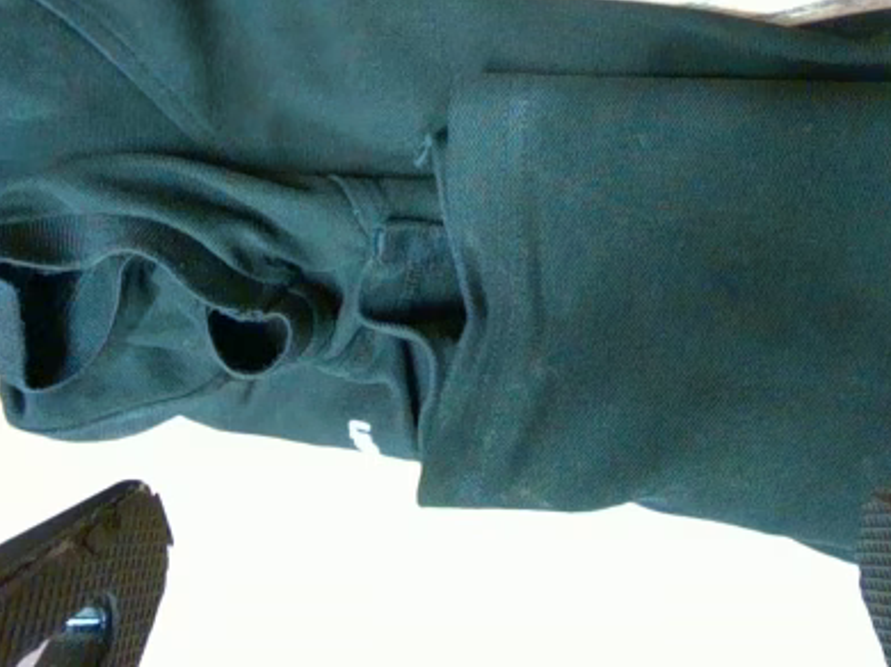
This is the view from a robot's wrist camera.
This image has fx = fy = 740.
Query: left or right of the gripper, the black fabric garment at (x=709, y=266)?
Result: right
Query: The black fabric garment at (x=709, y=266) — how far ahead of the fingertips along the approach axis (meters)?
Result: ~0.112 meters
